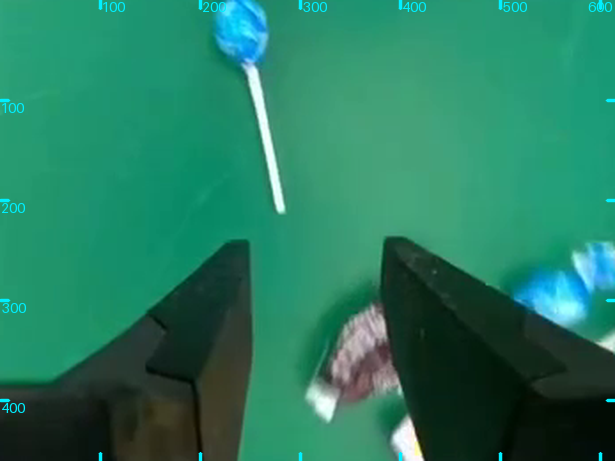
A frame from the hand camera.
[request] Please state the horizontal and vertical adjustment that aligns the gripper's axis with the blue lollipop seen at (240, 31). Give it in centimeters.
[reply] 1.6 centimetres left, then 3.3 centimetres up
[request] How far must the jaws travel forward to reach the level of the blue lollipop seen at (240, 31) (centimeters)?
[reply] 11.2 centimetres
